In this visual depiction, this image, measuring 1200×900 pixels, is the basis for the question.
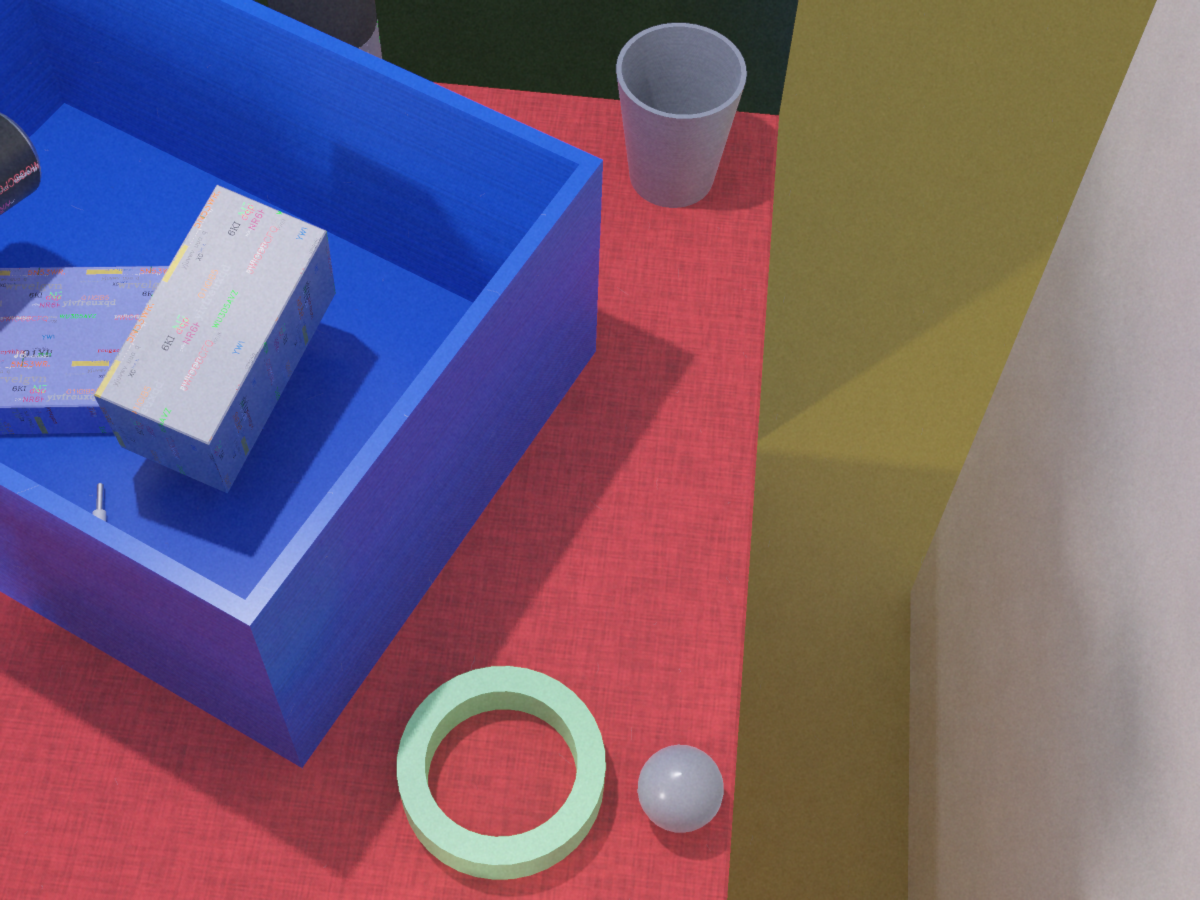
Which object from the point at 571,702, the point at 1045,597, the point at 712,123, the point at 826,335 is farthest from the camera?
the point at 826,335

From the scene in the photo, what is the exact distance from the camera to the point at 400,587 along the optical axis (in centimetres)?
85.0

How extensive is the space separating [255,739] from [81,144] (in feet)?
1.399

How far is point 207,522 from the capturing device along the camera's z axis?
90.9 centimetres

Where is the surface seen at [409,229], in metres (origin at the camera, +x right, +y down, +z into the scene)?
(-0.111, -0.129, 0.964)

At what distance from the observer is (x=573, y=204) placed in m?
0.823

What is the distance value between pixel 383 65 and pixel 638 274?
22.1 cm

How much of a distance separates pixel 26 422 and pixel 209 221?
16.7cm

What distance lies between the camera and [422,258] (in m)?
0.982

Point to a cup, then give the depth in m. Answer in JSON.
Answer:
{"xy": [679, 86], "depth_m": 1.024}

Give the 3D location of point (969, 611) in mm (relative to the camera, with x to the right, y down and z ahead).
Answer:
(302, 132, 1348)

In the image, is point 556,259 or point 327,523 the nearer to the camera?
point 327,523

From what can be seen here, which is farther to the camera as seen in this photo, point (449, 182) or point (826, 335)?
point (826, 335)

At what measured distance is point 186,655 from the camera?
2.581 feet

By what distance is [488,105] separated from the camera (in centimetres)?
107.7

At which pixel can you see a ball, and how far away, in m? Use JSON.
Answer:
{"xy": [680, 788], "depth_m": 0.796}

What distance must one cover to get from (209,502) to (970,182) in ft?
4.121

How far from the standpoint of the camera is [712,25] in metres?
1.199

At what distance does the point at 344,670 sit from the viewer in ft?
2.724
